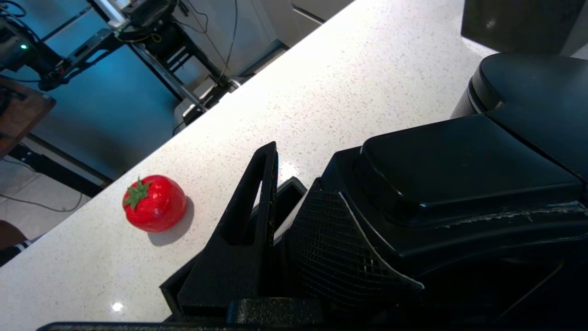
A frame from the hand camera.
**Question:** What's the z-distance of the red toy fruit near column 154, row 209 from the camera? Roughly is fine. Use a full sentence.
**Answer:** From where the picture was taken, the red toy fruit near column 154, row 209 is about 0.4 m away.

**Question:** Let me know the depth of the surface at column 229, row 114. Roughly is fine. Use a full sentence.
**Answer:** The camera is separated from the surface at column 229, row 114 by 0.5 m.

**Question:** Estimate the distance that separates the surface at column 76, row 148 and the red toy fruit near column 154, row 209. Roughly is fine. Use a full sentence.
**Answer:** distance from the surface at column 76, row 148 to the red toy fruit near column 154, row 209 is roughly 1.6 m

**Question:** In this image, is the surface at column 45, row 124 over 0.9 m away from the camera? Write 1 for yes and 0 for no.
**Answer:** 1

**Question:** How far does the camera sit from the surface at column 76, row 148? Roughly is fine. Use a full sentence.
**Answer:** The surface at column 76, row 148 appears at a camera distance of 1.6 m.

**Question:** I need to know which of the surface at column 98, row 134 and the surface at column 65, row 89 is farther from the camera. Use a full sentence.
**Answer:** Ranking the surface at column 98, row 134 and the surface at column 65, row 89 by depth, the farther comes out as the surface at column 98, row 134.

